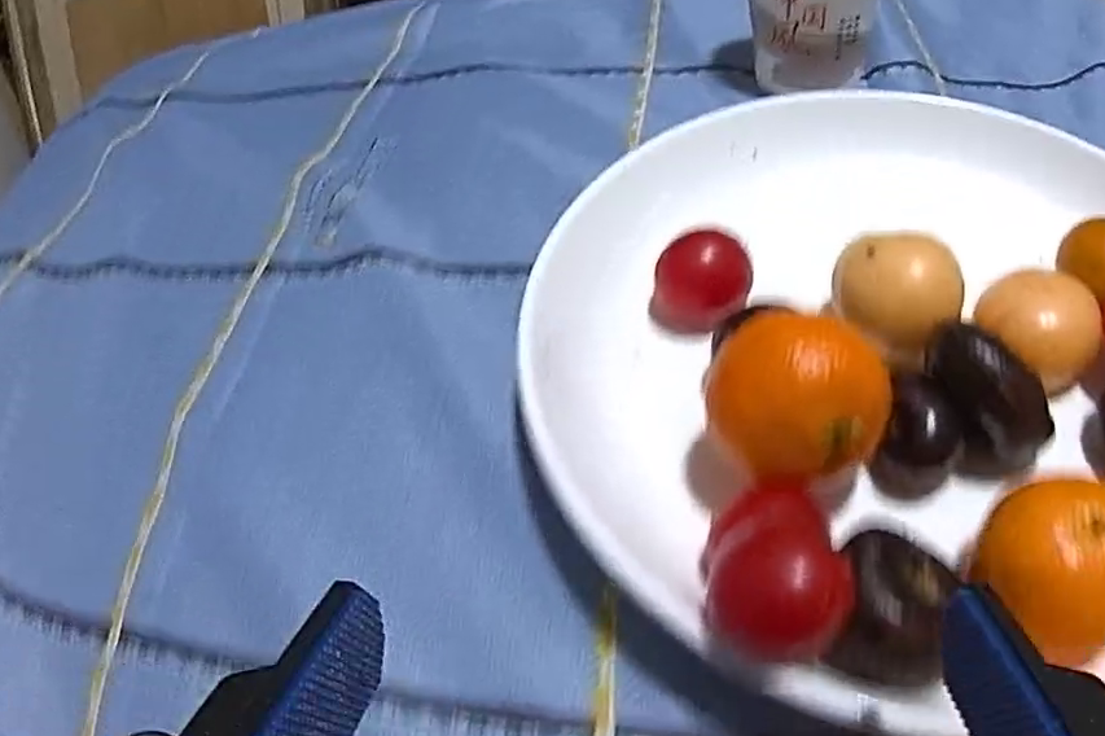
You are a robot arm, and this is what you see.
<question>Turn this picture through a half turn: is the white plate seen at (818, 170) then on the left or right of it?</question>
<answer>left</answer>
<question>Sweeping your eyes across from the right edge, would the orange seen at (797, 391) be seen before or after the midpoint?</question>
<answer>before</answer>
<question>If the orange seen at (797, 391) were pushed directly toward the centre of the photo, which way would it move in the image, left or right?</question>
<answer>left</answer>
